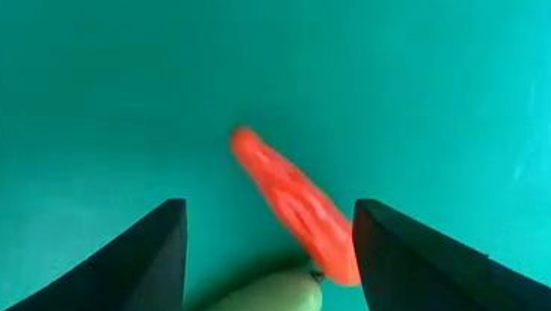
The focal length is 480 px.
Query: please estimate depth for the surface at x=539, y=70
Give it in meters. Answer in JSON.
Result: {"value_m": 0.144}
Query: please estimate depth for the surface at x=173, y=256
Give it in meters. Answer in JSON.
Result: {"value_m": 0.085}
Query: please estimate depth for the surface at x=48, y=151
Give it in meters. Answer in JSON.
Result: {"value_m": 0.117}
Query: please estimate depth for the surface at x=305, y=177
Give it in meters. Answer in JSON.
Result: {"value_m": 0.129}
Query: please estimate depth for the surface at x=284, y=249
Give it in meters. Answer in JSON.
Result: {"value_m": 0.143}
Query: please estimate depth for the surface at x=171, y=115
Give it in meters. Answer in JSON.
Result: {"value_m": 0.122}
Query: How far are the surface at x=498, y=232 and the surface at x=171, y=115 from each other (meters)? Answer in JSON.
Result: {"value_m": 0.111}
